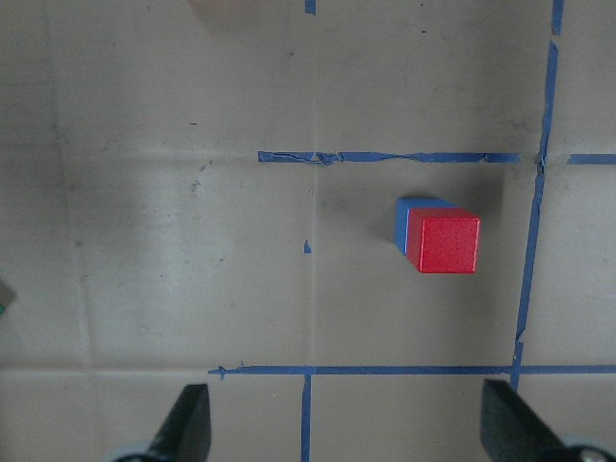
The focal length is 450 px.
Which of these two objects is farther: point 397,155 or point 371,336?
point 371,336

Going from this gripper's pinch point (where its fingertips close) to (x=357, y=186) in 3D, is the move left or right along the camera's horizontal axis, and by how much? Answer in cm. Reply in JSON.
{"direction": "right", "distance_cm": 3.7}

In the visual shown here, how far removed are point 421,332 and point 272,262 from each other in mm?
183

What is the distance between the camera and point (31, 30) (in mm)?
423

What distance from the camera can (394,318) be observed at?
19.44 inches

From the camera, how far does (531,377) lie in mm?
512

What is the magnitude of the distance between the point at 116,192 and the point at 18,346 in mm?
216

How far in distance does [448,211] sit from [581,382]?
29.6cm

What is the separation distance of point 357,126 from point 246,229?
0.508ft

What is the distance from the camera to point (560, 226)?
472mm

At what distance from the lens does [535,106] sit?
0.443m

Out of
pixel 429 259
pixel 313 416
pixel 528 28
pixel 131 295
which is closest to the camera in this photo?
pixel 429 259

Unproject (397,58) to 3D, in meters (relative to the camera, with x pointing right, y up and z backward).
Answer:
(0.084, 0.167, -0.432)

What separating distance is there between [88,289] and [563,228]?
0.511 meters

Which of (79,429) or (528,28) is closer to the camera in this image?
(528,28)

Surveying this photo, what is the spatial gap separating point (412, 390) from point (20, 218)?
1.526 ft

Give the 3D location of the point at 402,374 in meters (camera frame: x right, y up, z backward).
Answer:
(0.106, -0.164, -0.510)

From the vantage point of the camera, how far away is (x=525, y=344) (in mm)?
502

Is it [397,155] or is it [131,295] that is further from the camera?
[131,295]

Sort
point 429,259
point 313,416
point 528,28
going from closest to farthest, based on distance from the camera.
1. point 429,259
2. point 528,28
3. point 313,416

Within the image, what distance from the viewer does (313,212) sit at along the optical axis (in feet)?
1.528

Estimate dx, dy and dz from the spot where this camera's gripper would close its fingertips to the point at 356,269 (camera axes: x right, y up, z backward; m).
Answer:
(0.038, 0.017, -0.320)

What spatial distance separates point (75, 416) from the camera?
518 millimetres

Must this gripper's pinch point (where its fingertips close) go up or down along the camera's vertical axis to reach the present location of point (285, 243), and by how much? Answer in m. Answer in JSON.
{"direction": "up", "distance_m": 0.045}

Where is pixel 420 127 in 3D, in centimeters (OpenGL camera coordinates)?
(11.0, 10.3, -44.7)

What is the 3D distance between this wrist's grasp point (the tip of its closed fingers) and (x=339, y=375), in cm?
36.6

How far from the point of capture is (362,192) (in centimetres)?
46.1
